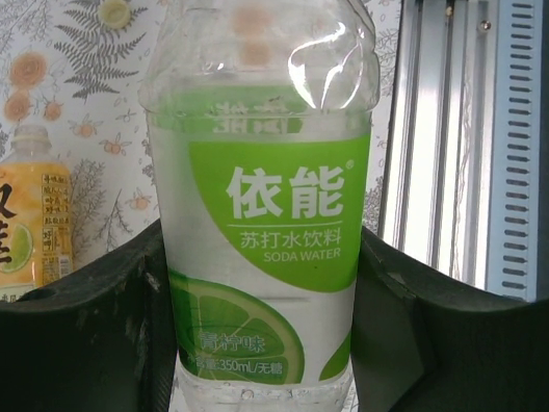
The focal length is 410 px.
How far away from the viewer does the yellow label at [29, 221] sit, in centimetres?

32.7 cm.

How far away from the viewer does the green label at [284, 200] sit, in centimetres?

8.9 cm.

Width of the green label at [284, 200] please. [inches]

1.4 in.

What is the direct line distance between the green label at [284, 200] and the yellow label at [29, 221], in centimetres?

30.7 cm.

